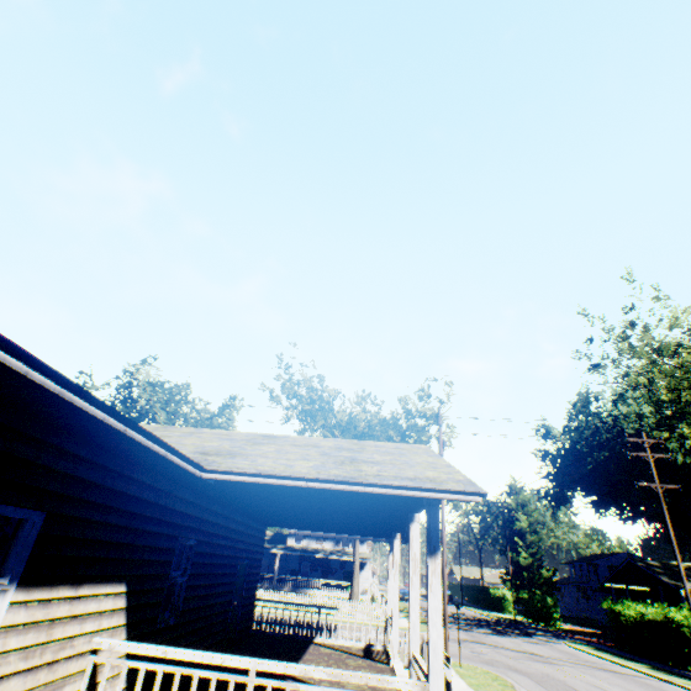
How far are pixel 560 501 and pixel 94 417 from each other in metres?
85.3

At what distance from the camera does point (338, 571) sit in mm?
45640

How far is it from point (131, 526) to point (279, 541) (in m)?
48.2

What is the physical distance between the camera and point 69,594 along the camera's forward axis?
16.6 feet

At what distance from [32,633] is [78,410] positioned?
321cm

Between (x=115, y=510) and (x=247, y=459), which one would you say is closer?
(x=115, y=510)

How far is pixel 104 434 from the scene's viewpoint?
484cm

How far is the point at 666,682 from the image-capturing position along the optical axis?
18814 mm

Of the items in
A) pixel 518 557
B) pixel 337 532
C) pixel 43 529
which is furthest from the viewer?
pixel 518 557

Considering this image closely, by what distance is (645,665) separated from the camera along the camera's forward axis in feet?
73.2

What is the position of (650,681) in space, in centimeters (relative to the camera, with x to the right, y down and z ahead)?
(1434, 1596, 1864)

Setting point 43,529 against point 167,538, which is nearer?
point 43,529

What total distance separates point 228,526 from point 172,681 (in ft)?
12.3

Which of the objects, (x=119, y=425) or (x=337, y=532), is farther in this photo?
(x=337, y=532)

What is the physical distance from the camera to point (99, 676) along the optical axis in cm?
570

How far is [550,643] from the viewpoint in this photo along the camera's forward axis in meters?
28.1

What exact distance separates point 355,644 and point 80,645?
11.0m

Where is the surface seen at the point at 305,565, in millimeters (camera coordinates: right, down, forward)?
(-4866, 26554, 46278)

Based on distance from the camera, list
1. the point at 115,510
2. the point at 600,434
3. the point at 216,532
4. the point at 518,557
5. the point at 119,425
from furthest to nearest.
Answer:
the point at 600,434 > the point at 518,557 > the point at 216,532 > the point at 115,510 > the point at 119,425

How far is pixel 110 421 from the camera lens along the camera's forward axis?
3907mm

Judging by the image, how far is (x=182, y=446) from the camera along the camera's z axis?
834cm

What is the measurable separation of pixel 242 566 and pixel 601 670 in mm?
20142

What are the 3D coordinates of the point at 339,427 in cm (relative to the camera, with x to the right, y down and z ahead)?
(-60, 801, 3718)
